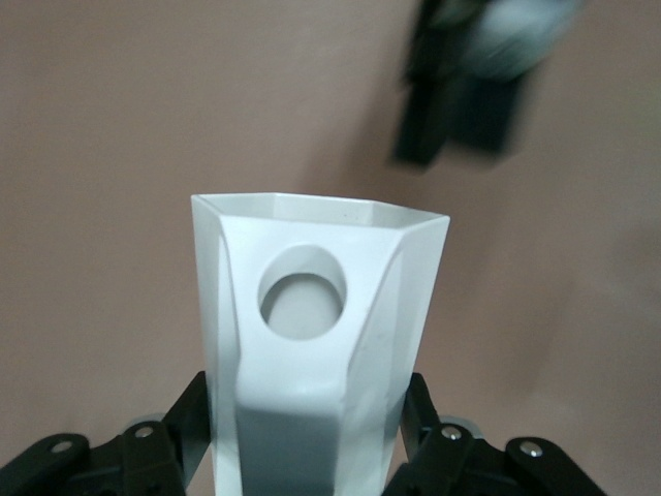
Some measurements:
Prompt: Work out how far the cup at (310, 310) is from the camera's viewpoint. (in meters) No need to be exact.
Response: 0.10m or so.

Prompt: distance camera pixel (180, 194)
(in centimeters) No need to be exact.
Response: Pixel (180, 194) sits about 49cm away.

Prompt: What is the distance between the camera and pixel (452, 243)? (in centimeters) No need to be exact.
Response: Maybe 53cm.

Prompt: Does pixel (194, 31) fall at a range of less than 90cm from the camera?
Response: yes

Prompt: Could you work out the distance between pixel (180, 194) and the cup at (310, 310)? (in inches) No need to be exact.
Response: Around 17in, point to point.

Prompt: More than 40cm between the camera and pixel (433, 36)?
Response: no

